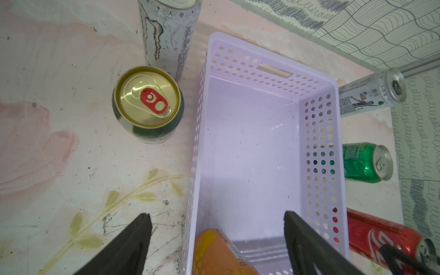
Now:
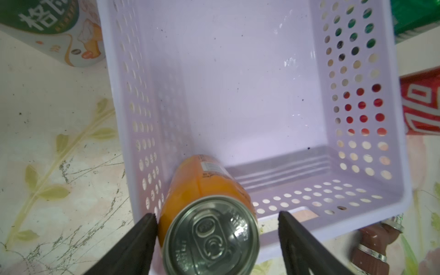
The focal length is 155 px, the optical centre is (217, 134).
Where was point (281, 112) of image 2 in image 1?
[273, 203]
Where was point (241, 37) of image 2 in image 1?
[256, 145]
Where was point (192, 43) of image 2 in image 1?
[225, 143]
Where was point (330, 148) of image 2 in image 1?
hidden
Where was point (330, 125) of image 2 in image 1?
hidden
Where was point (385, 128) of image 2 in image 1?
[338, 238]
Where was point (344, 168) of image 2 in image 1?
hidden
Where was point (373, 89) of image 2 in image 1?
[332, 209]
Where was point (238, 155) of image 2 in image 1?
[239, 232]
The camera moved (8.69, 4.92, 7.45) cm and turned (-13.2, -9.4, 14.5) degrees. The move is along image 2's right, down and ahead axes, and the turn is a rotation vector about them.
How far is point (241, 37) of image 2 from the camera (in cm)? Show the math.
Same point in image 1: (256, 145)
Lens distortion: small, but non-square pixels can throw off triangulation
Estimated depth ≈ 20.7 cm
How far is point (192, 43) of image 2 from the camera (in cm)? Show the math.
Same point in image 1: (225, 143)
Lens distortion: small, but non-square pixels can throw off triangulation
Estimated depth ≈ 19.6 cm
